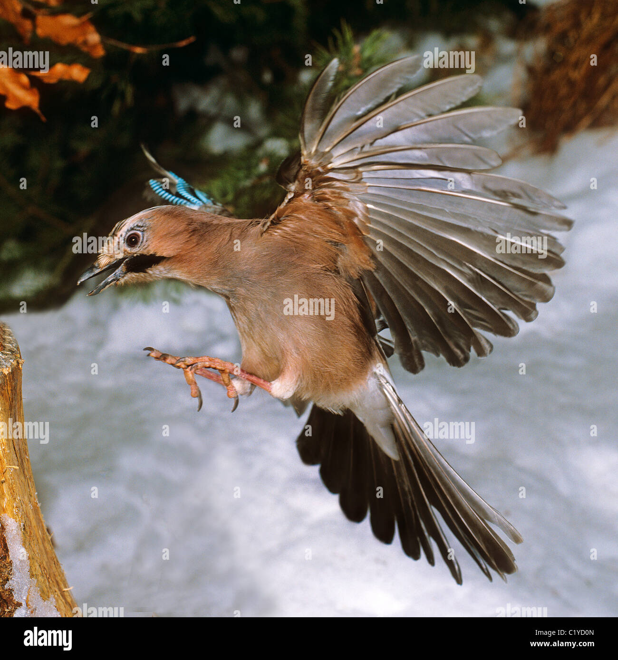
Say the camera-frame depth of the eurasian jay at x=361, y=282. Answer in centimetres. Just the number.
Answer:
61.4
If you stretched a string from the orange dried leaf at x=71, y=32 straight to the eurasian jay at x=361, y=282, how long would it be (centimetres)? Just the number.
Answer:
29.5
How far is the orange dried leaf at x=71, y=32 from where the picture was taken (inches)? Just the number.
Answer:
27.0
